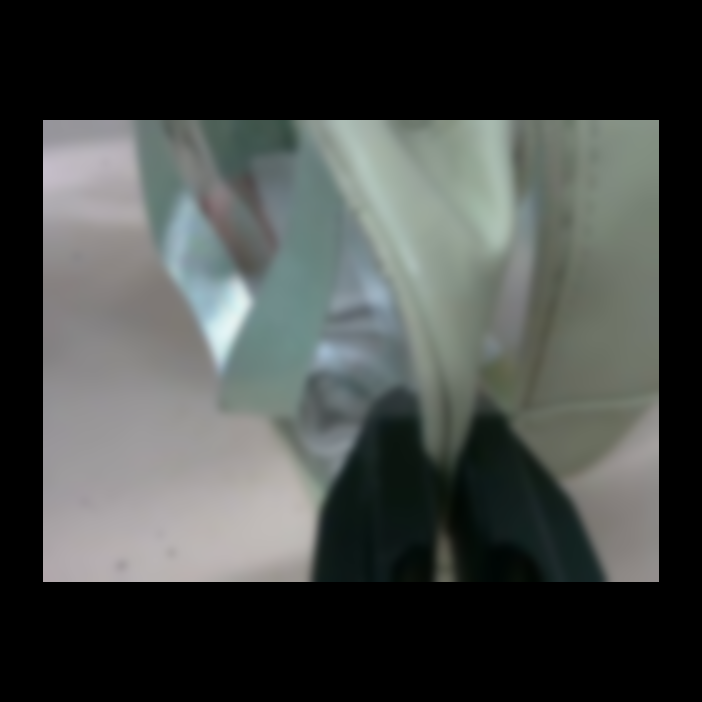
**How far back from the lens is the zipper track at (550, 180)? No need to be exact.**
73 mm

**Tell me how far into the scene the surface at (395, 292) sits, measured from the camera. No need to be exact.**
67 mm

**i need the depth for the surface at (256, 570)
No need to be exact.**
172 mm

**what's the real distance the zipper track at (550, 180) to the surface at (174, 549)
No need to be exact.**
173 mm

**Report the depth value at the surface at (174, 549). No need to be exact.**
179 mm

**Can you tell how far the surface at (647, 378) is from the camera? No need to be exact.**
115 mm

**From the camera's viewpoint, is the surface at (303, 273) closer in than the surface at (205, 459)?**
yes

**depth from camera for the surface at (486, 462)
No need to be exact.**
63 mm

